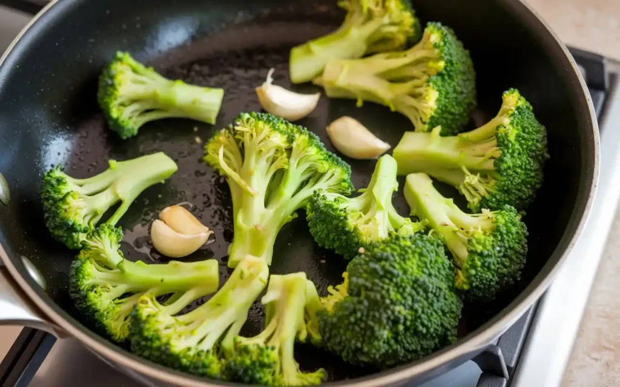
Input: How about the broccoli floret seen at <412, 81>, does it exceed 1 inch across?
Output: Yep
Input: What is the Euclidean distance between the garlic clove seen at <285, 100> and the broccoli floret seen at <412, 81> (inches)? Don't use digits.
Output: Two inches
Input: Which object is physically larger, the garlic clove seen at <285, 100> or the broccoli floret seen at <412, 81>?
Output: The broccoli floret
